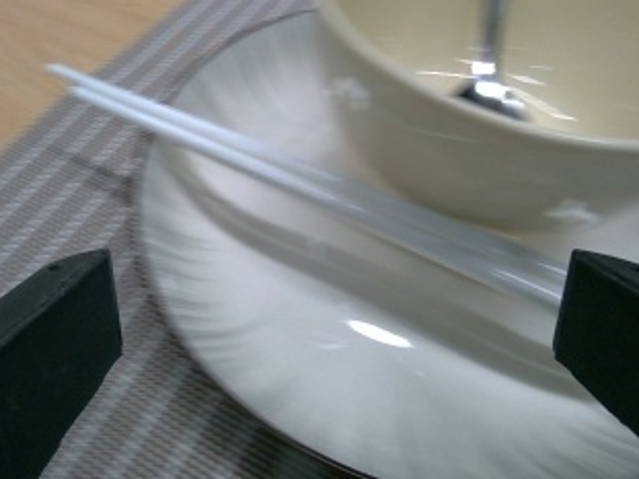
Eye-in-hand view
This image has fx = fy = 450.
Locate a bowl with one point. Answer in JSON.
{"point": [500, 146]}
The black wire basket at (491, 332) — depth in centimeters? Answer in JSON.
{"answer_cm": null}
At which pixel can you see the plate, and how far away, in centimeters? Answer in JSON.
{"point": [292, 301], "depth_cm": 13.6}
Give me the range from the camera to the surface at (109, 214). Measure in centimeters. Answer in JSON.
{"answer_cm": 15.6}
